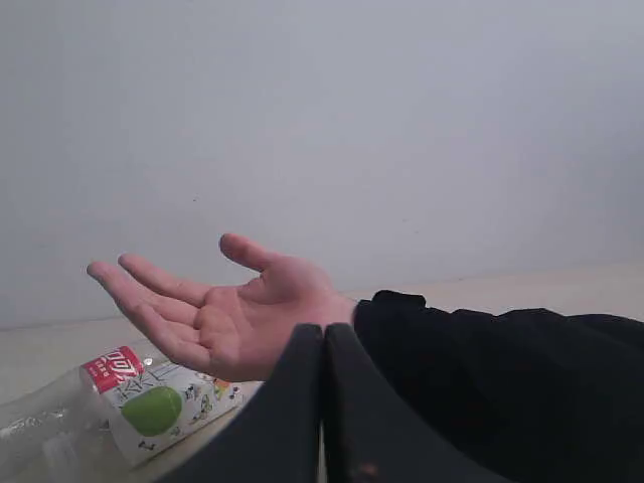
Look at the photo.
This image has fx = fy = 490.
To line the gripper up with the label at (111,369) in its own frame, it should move 20.3 centimeters to the left and 23.2 centimeters down.
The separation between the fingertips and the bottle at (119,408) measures 36.5 centimeters.
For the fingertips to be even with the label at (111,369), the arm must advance 30.9 centimeters.
